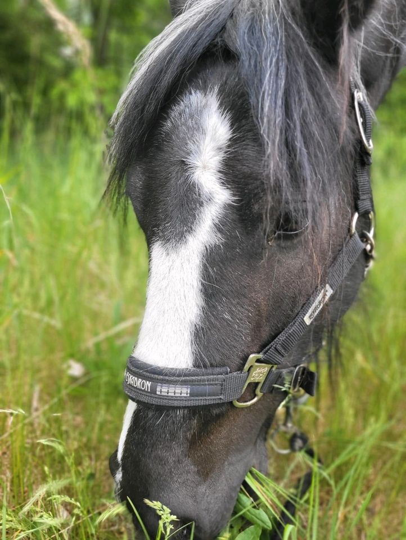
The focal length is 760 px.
In the real world, the longest dimension of the brass buckle at [254, 377] is about 0.053 m.
The span of the metal ring at [361, 121] along its longest direction is 0.066 m.
